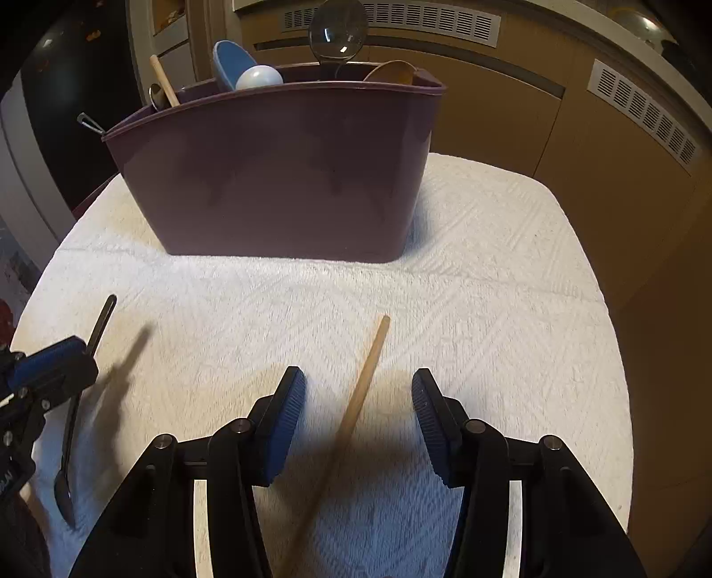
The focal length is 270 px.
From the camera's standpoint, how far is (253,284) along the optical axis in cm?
15.4

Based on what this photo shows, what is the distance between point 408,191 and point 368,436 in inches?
4.56

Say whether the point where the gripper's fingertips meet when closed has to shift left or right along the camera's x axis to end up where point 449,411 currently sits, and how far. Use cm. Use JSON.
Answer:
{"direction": "right", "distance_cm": 3.0}

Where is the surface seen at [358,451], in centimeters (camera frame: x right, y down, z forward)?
(0.0, 6.6, 10.7)

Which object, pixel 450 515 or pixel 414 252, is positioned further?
pixel 414 252

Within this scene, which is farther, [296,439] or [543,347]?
[543,347]

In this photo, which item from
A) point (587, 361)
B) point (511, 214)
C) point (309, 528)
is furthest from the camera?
point (511, 214)

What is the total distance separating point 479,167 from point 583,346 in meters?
0.202

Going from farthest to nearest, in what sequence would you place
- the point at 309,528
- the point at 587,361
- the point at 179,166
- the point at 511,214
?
the point at 511,214, the point at 587,361, the point at 179,166, the point at 309,528

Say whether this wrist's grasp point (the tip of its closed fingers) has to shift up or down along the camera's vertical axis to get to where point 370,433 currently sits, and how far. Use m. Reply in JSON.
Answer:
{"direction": "down", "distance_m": 0.022}

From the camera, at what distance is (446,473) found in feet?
0.205

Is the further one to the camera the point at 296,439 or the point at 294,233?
the point at 294,233

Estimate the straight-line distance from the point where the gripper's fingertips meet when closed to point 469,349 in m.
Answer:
0.059

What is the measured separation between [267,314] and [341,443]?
77mm

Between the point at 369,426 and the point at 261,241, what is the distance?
117 millimetres

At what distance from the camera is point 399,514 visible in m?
0.091

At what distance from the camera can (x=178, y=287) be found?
15.2 centimetres

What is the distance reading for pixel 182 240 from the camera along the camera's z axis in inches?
6.06

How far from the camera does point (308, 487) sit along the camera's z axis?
97 millimetres

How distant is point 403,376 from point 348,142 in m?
0.108

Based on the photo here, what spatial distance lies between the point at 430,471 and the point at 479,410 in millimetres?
38

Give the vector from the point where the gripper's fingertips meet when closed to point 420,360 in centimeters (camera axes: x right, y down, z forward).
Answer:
(3.0, -0.7, 0.2)

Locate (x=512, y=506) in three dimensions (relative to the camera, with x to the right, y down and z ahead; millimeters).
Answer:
(76, 101, 90)

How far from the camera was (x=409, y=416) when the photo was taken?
0.381 feet

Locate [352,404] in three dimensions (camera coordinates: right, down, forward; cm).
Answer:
(-0.2, 4.7, 11.9)

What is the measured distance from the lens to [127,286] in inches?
5.93

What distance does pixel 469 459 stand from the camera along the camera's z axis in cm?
6.4
